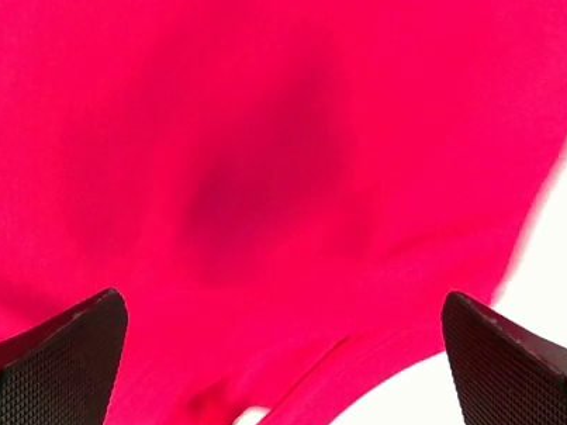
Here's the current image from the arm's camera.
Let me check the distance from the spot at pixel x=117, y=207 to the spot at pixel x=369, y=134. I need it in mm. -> They're about 87 mm apart.
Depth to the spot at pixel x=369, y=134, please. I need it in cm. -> It's about 19.0 cm away.
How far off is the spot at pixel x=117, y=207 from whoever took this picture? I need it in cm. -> 17.5 cm.
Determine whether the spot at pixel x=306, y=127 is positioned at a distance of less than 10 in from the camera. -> Yes
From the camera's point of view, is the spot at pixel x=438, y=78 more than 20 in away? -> No
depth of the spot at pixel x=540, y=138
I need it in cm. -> Around 20.9 cm.
